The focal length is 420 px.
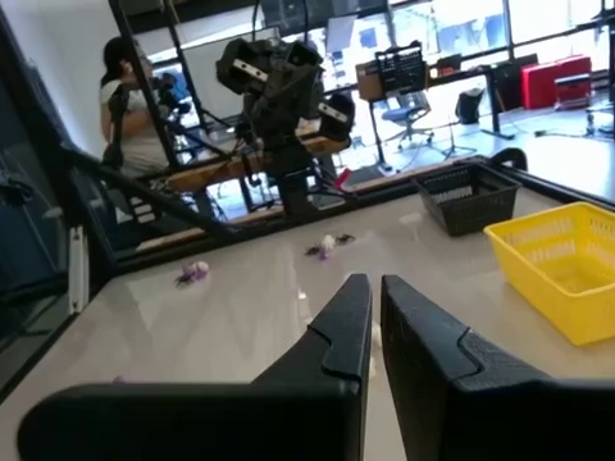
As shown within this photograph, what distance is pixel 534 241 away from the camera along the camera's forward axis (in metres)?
0.412

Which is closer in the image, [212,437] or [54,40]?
[212,437]

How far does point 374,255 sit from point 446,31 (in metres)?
3.217

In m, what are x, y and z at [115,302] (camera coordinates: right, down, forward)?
(-0.267, 0.102, 0.607)

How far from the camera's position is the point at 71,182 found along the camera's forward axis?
2.261ft

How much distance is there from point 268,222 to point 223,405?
69.8 centimetres

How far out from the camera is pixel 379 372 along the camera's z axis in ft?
1.076

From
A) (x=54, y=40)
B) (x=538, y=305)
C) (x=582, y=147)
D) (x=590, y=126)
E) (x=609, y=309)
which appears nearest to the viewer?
(x=609, y=309)

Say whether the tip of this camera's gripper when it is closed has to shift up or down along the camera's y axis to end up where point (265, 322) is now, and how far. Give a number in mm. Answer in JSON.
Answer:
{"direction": "down", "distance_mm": 78}

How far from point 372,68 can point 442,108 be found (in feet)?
2.243

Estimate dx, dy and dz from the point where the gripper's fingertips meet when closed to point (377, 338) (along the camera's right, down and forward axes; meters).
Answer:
(0.044, 0.079, 0.263)

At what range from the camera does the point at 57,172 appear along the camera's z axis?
68.2 cm

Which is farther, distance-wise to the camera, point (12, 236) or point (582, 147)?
point (12, 236)

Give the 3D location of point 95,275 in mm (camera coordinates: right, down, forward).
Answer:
(-349, 75, 718)

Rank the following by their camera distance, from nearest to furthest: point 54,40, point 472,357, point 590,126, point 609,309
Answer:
point 472,357, point 609,309, point 590,126, point 54,40

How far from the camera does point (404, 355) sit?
8.2 centimetres

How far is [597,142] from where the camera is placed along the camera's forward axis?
2191mm

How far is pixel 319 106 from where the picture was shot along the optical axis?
57.8cm

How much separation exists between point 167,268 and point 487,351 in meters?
0.668

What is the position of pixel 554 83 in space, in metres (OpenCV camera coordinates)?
(1.730, -1.030, 2.765)

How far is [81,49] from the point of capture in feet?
9.571

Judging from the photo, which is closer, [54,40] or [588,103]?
[588,103]

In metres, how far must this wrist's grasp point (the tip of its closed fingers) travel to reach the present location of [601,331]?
0.276

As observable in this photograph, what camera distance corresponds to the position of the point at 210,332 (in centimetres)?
45.5

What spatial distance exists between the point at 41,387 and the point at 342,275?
334mm

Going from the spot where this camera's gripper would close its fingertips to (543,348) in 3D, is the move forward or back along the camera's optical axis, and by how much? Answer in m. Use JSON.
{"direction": "forward", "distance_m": 0.191}

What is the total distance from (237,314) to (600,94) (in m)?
3.169
